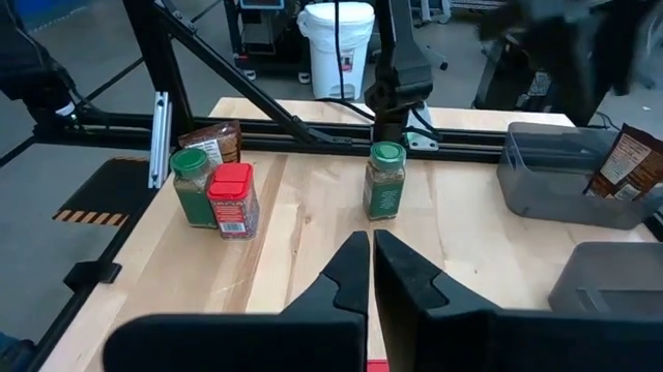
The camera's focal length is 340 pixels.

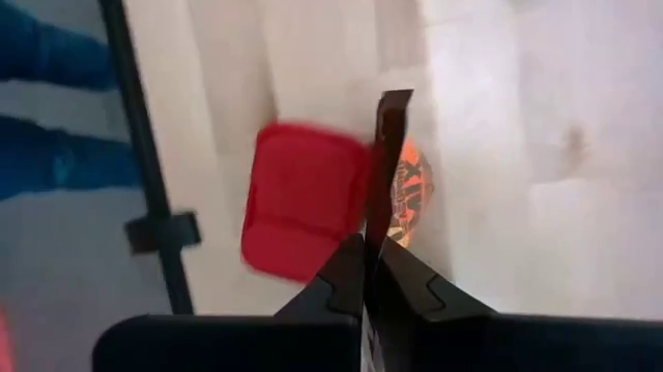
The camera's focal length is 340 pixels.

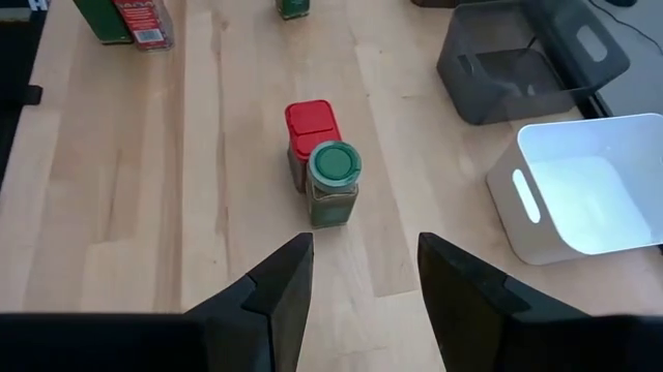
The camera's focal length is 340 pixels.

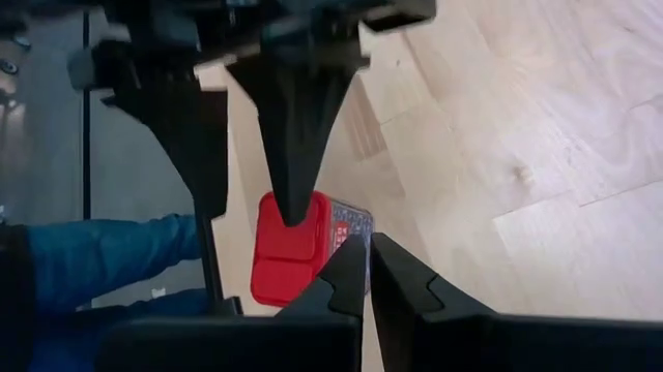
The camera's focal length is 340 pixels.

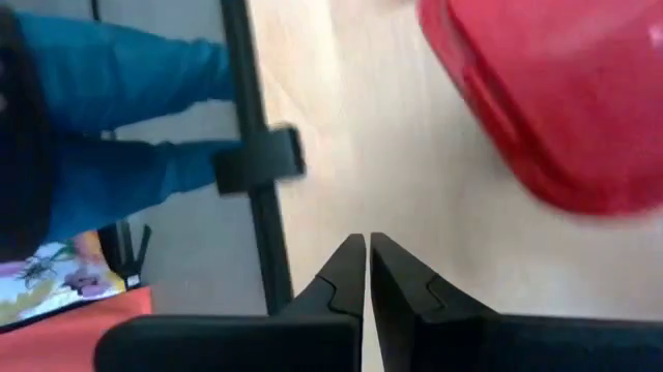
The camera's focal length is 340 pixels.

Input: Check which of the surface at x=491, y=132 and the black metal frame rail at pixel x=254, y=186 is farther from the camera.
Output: black metal frame rail at pixel x=254, y=186
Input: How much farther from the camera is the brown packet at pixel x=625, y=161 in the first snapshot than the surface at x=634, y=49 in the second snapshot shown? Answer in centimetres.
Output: 26.4
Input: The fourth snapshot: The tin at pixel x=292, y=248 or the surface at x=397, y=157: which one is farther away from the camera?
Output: surface at x=397, y=157
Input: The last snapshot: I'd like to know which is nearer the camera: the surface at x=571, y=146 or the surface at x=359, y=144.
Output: surface at x=571, y=146
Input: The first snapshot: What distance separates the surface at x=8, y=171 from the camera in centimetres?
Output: 184.9
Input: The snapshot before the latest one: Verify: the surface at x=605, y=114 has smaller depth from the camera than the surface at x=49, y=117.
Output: yes
